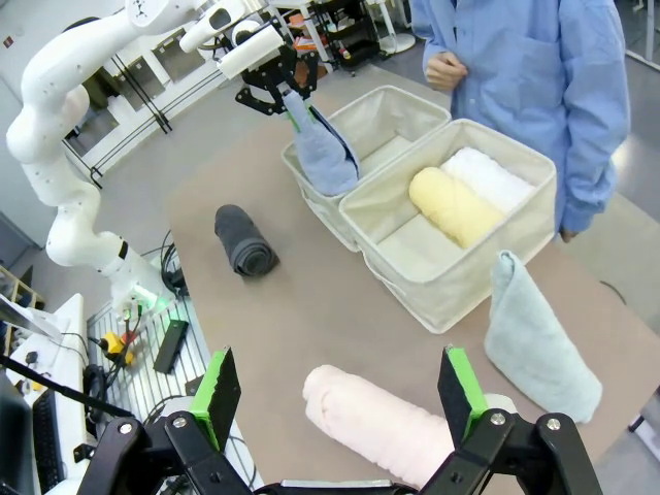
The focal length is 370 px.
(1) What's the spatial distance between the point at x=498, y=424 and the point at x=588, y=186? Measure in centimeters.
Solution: 70.8
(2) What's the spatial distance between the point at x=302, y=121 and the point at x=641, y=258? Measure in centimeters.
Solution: 158.4
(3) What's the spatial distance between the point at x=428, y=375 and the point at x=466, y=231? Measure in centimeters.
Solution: 22.3
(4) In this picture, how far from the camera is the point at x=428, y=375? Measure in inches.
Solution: 20.1
